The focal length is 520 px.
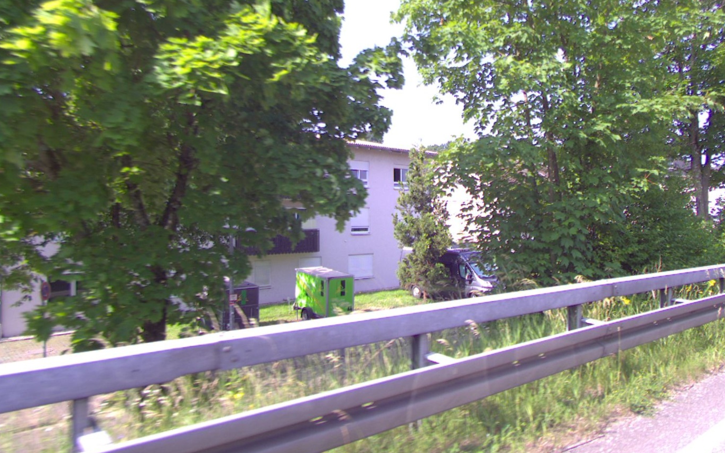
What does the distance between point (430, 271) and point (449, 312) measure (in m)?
2.14

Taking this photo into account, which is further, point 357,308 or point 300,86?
point 357,308

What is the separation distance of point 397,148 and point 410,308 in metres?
11.5

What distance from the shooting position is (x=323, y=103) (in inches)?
200

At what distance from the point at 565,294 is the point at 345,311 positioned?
12.6 metres

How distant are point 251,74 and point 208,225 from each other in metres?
1.68

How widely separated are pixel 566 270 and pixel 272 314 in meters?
16.7

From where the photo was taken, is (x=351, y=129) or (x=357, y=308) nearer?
(x=351, y=129)

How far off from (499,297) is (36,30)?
653 cm

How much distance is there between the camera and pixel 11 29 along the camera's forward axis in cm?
319

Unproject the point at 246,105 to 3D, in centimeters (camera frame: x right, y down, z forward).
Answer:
(-152, -152, 692)

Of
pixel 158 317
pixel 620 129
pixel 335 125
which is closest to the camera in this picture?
pixel 335 125

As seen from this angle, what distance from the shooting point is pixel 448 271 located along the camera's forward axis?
24.0 m

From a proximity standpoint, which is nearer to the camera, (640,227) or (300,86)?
(300,86)

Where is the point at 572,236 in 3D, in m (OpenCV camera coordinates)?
(3.20, 0.14, 7.87)

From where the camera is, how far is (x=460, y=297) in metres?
24.7

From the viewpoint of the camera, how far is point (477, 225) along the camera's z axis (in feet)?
33.6

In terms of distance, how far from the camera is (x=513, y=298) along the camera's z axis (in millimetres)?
8434

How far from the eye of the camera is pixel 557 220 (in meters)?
7.79

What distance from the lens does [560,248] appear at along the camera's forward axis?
777cm

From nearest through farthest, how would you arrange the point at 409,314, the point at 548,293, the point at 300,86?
1. the point at 300,86
2. the point at 548,293
3. the point at 409,314

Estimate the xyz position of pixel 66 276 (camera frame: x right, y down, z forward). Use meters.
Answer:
(-2.34, 0.38, 4.27)

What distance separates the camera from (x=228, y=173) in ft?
16.9
